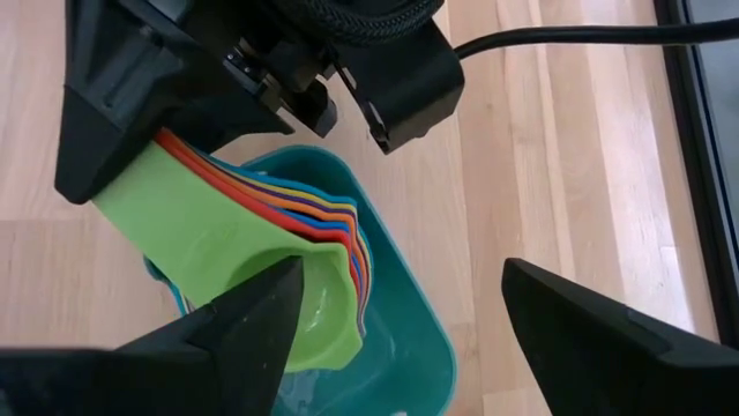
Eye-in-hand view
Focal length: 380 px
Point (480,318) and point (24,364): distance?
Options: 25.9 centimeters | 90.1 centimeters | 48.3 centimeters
25.9 centimeters
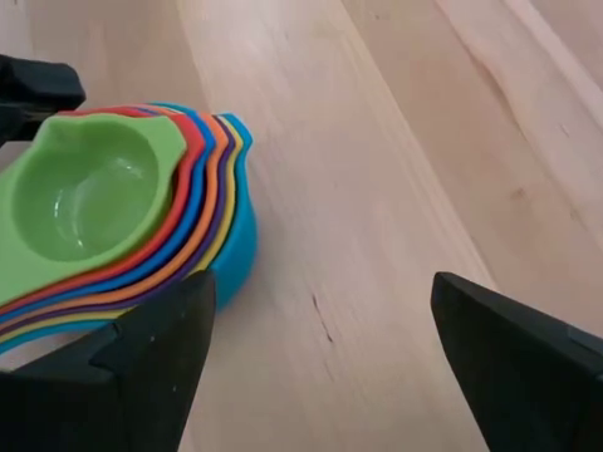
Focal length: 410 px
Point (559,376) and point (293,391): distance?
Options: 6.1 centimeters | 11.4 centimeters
11.4 centimeters
